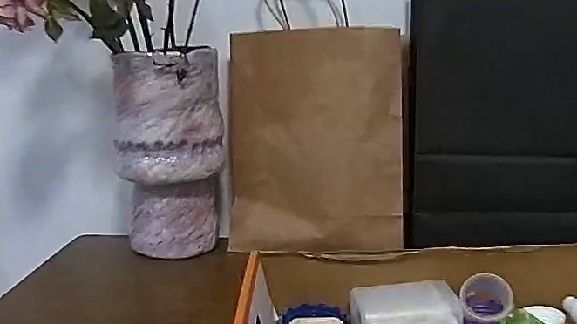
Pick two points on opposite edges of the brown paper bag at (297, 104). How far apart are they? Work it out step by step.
True span ≈ 20.6 cm
Endpoints: (229, 104), (402, 104)
Apparent span = 402 − 229 = 173 px
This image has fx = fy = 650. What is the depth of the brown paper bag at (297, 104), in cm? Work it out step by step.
Distance from the camera = focal length × true span / apparent span = 650 × 20.6 / 173 = 77.4 cm
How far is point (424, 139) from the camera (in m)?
0.701
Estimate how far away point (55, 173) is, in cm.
83.5
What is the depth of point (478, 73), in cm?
68.4
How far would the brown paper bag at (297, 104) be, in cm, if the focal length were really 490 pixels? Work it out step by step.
Distance from the camera = focal length × true span / apparent span = 490 × 20.6 / 173 = 58.3 cm
